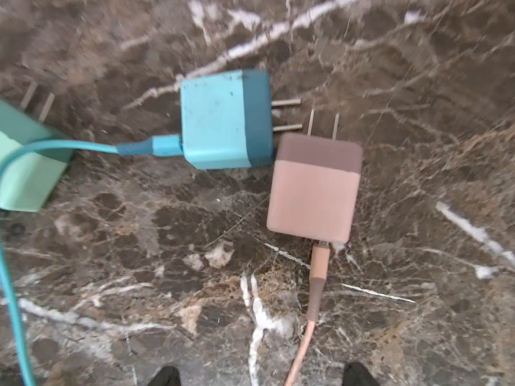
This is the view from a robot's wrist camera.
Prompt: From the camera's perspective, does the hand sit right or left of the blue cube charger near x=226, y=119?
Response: Right

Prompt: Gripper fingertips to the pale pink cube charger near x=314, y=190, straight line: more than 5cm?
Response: Yes

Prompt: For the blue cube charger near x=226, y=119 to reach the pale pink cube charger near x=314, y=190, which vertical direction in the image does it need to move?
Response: Down

